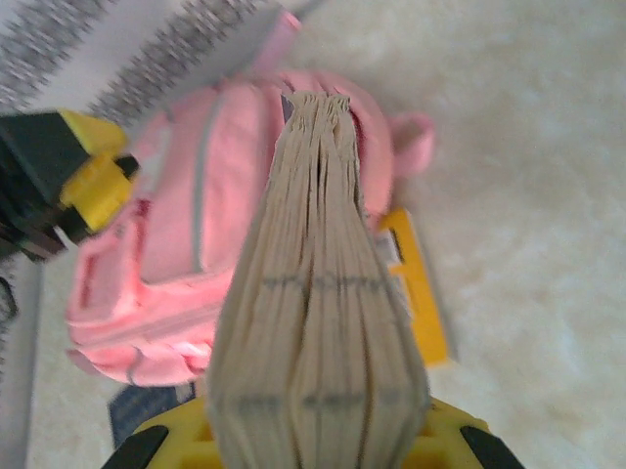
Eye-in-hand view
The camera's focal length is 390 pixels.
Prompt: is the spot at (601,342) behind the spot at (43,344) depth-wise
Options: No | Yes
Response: No

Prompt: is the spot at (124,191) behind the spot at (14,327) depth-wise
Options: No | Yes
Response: No

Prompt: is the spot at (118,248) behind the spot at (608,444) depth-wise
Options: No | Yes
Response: Yes

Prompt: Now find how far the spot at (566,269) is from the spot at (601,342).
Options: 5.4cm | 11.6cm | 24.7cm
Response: 5.4cm

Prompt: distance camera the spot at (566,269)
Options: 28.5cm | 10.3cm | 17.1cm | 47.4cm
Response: 28.5cm

